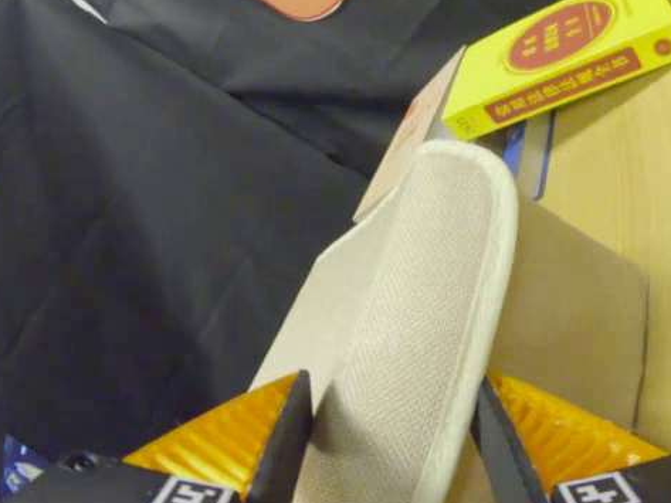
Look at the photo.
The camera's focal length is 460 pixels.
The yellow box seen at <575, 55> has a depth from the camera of 33.7 cm.
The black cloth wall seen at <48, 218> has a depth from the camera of 91.3 cm.
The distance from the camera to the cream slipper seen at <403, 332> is 14.0 cm.
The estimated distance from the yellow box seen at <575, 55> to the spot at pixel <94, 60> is 111.9 cm.
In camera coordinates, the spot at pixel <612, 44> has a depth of 30.5 cm.
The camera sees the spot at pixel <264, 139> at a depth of 105.2 cm.
